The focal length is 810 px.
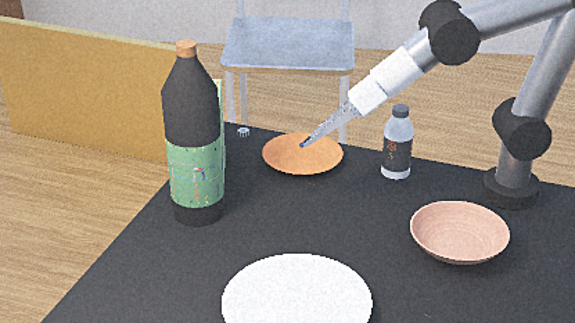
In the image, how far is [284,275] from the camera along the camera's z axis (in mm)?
1252

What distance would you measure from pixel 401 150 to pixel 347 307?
1.244 ft

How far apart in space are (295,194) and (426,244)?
10.44 inches

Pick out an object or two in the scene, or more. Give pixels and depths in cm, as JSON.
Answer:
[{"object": "bowl", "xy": [459, 232], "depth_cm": 135.1}, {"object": "plate", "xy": [297, 304], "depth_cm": 120.3}, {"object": "bottle", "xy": [398, 143], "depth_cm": 145.6}]

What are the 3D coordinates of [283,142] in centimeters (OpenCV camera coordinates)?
(-0.8, -3.7, 158.4)

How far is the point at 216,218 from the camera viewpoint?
138.2cm

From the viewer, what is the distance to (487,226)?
1.341 meters

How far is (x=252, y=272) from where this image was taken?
124.3cm

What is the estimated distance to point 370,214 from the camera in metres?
1.404

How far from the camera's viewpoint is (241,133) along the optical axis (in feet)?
5.324

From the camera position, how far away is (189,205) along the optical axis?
1.352 metres

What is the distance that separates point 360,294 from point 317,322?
0.079 metres

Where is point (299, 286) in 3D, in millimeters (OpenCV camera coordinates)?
(19, 191, 1238)

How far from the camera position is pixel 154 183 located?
9.536ft
